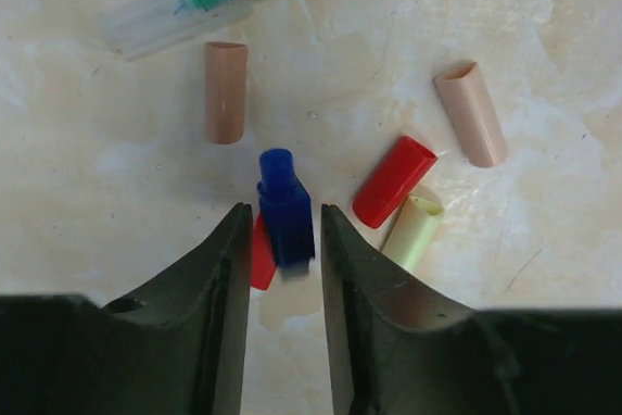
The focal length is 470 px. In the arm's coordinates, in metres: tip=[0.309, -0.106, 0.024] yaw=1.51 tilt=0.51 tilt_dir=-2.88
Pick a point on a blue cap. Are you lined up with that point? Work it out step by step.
Blue cap: at (280, 180)
Spot straight below the gripper: (286, 218)
Error right in the image ≈ 0.003 m
Error up in the image ≈ 0.025 m
Image right, in the arm's axes = (cos(yaw), sin(yaw)) = (cos(1.51), sin(1.51)) = (0.061, 0.998)
Image up, in the arm's axes = (-sin(yaw), cos(yaw)) = (-0.998, 0.061)
Move = error right * image right + error up * image up = 0.003 * (0.061, 0.998) + 0.025 * (-0.998, 0.061) = (-0.025, 0.005) m
New position = tip + move = (0.309, -0.106) + (-0.025, 0.005) = (0.284, -0.101) m
Distance to move = sqrt((-0.025)^2 + 0.005^2) = 0.025 m
Lined up (within 0.02 m)? 0.025 >= 0.02, so no
